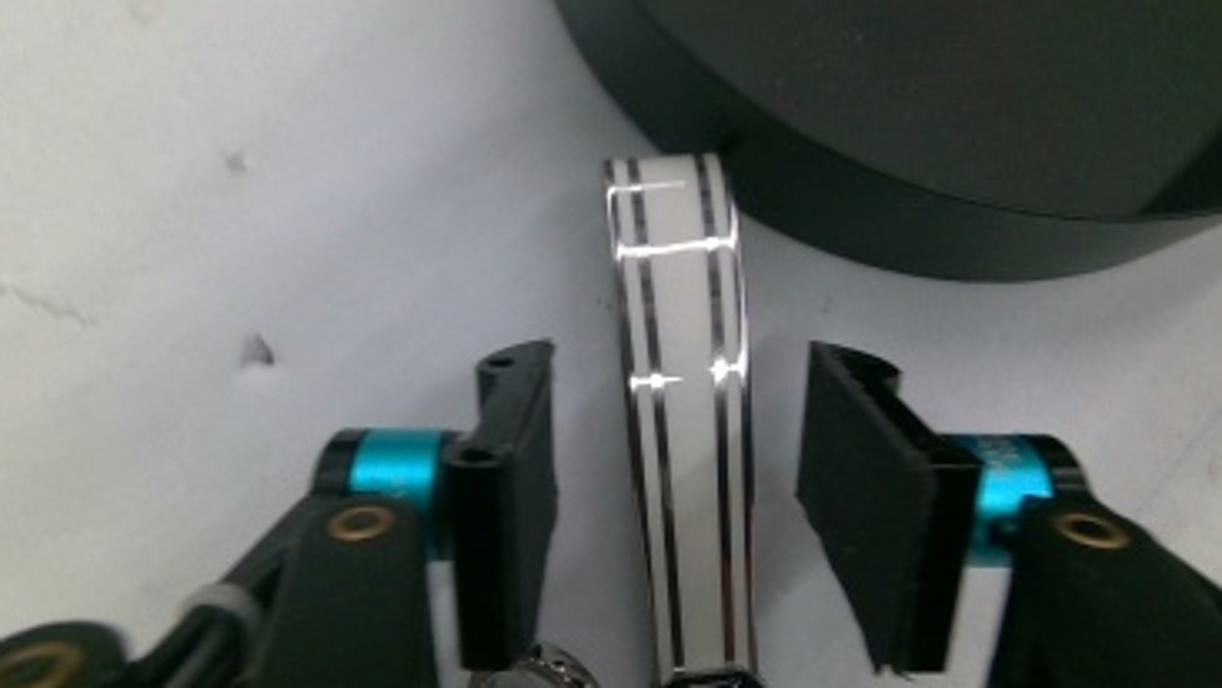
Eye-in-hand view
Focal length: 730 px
Operator: will need to grip the white strap, how wide is it
Robot: Close to 0.015 metres.
Operator: What is the real-world size of the white strap at its longest?
Robot: Best guess, 0.069 metres.
Operator: distance from camera to the white strap?
Robot: Maybe 0.096 metres.
Operator: depth from camera for the black oval tray
Robot: I'd estimate 0.120 metres.
